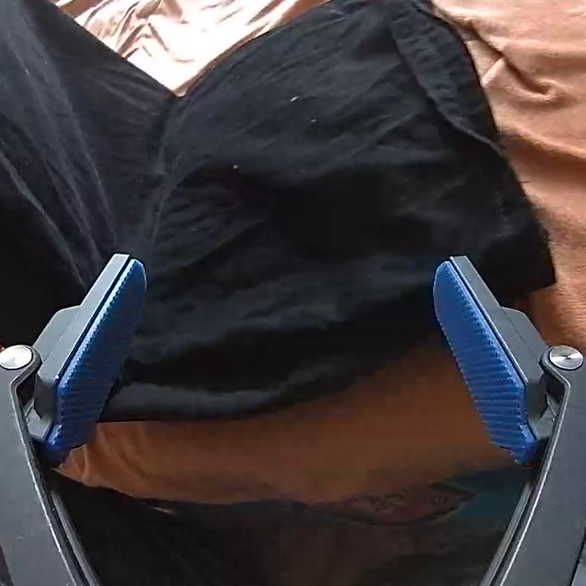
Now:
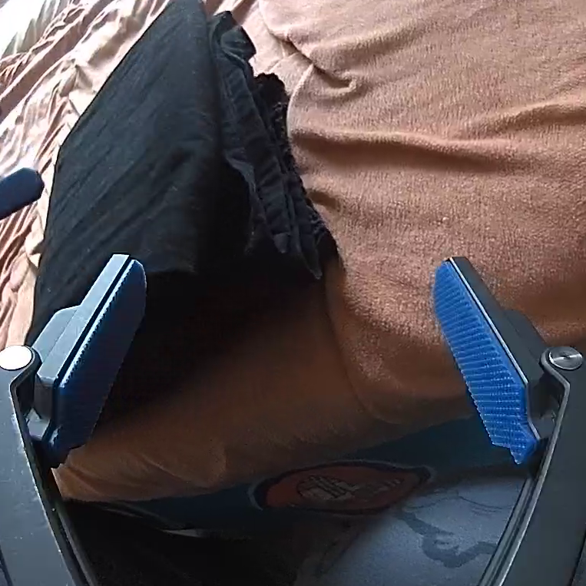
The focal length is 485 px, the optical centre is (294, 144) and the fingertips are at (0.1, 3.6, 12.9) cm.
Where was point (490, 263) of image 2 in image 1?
out of view
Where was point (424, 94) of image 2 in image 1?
out of view
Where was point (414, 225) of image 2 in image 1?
out of view
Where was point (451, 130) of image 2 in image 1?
out of view
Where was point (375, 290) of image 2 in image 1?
[585, 316]
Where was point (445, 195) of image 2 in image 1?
out of view
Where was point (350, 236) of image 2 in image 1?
[557, 254]
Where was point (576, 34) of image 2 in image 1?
out of view
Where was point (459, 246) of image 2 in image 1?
out of view
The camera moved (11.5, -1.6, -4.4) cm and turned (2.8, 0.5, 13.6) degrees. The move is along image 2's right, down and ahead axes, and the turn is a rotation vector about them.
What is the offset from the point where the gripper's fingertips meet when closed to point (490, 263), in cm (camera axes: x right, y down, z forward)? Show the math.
Same point in image 1: out of view, so can't triangulate
Estimated depth ≈ 20.6 cm
Right of the camera ≈ 9.1 cm
Down from the camera ≈ 5.5 cm
Offset = (right, down, depth) - fingertips = (9.1, 5.5, 20.6) - (0.1, 3.6, 12.9) = (9.0, 1.9, 7.7) cm
Is that point where the fingertips would close? no
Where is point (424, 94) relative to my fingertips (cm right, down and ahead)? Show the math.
Same point in image 1: out of view, so can't triangulate
Estimated depth ≈ 29.5 cm
Right of the camera ≈ 8.2 cm
Down from the camera ≈ -3.1 cm
Offset = (right, down, depth) - fingertips = (8.2, -3.1, 29.5) - (0.1, 3.6, 12.9) = (8.1, -6.7, 16.6) cm
Is that point where the fingertips would close? no
